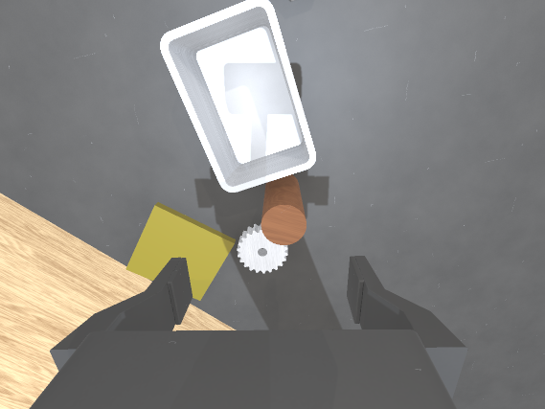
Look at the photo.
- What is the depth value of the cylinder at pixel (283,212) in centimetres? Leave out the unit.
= 22.1
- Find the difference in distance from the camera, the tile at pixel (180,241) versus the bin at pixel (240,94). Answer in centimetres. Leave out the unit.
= 5.5
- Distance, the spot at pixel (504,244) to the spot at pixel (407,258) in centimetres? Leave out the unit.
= 11.3
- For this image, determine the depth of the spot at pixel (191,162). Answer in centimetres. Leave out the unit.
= 29.8
